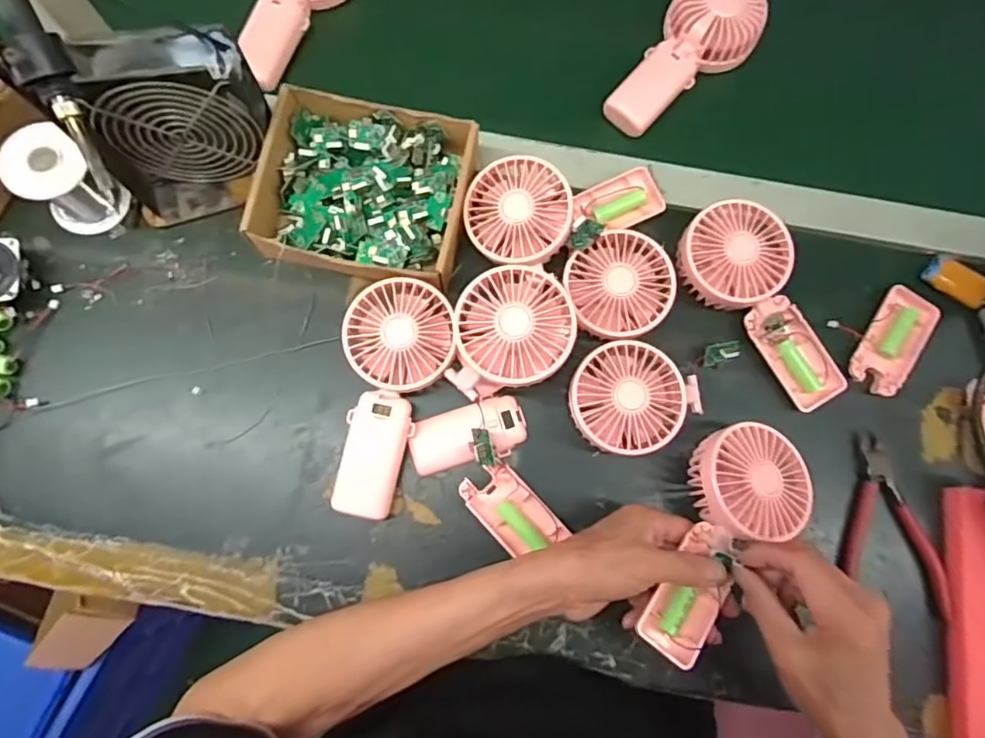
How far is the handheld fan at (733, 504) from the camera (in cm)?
41.3
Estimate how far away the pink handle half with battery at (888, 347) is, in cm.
49.2
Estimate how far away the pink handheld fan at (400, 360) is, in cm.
45.1
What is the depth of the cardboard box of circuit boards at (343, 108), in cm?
47.1
